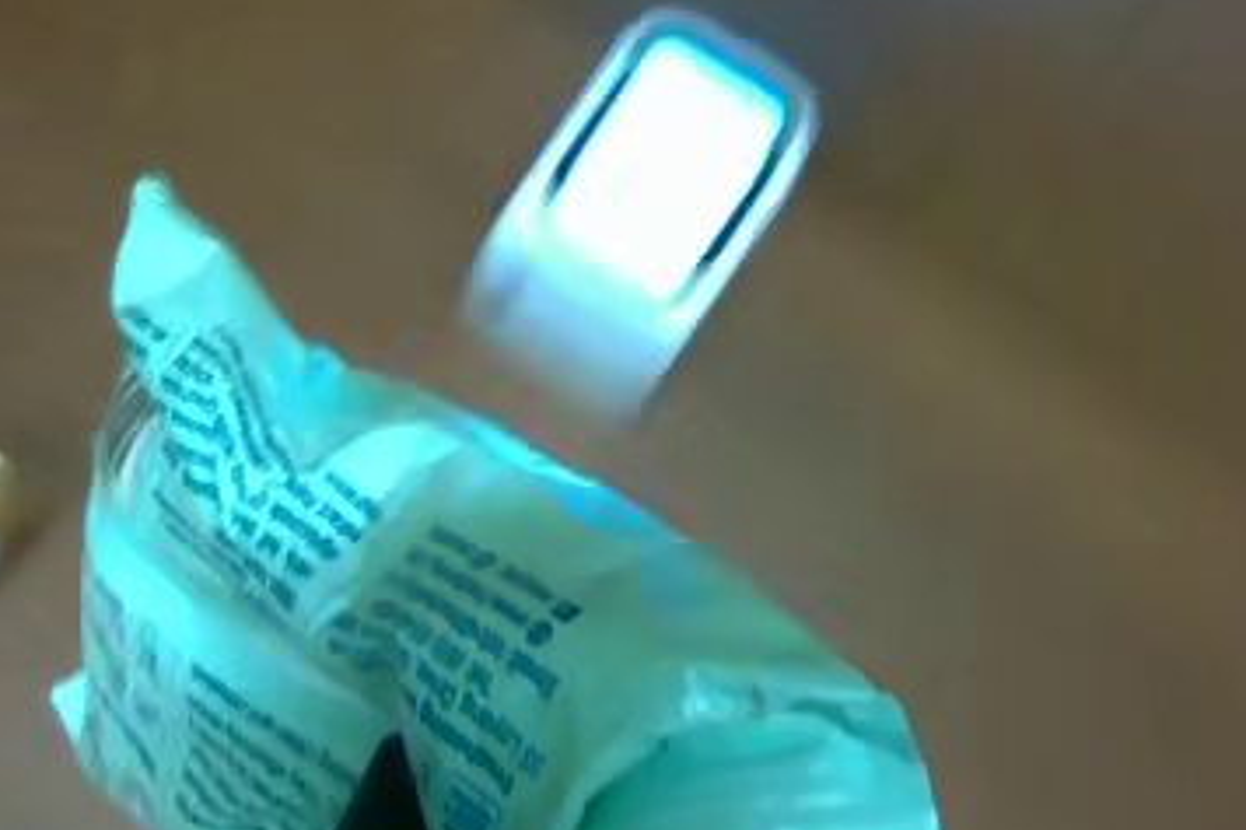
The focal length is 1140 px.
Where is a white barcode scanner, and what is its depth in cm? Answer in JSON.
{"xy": [663, 173], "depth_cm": 44.5}
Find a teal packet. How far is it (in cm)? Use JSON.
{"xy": [369, 579], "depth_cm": 9.3}
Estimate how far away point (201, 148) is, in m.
0.509
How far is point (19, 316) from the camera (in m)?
0.470
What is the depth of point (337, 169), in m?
0.513
